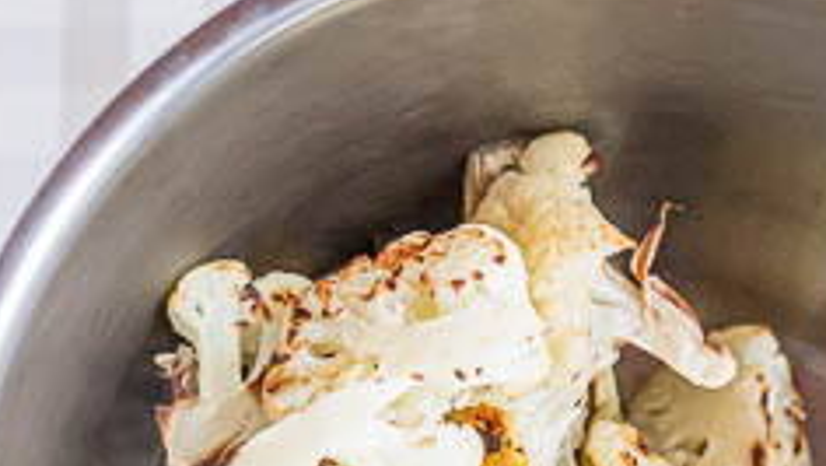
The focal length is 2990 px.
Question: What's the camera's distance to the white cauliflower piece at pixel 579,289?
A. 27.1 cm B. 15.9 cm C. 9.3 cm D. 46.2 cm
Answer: D.

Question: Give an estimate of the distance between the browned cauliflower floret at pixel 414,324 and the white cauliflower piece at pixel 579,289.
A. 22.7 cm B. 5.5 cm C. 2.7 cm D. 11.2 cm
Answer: C.

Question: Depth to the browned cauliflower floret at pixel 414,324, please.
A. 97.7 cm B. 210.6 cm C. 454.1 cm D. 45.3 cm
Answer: D.

